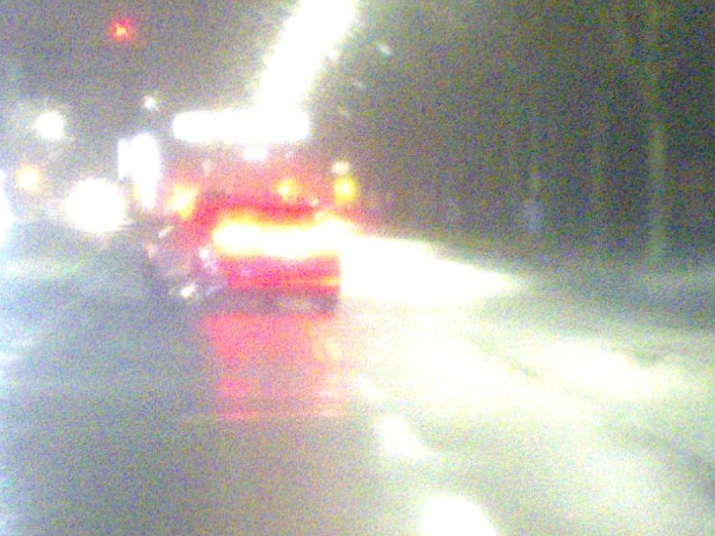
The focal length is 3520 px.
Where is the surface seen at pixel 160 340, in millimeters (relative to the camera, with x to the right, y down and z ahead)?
(-2374, 870, 42381)

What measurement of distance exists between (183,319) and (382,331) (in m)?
3.34

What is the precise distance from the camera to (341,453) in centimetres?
1996

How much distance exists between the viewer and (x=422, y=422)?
75.7 feet

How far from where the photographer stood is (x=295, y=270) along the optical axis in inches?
1736

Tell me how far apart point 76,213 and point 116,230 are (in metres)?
0.54

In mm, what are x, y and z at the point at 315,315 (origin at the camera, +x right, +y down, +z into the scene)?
(-517, 588, 43952)

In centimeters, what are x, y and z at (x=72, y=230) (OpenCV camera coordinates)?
(-342, -44, 4220)

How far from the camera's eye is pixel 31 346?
4212 cm

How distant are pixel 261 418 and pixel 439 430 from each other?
1697mm

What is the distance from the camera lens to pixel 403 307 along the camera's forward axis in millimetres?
44301

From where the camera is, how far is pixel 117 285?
42.3 metres

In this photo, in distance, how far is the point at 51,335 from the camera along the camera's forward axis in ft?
138

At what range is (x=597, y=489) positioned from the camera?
18734 millimetres

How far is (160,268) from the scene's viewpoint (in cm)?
4229
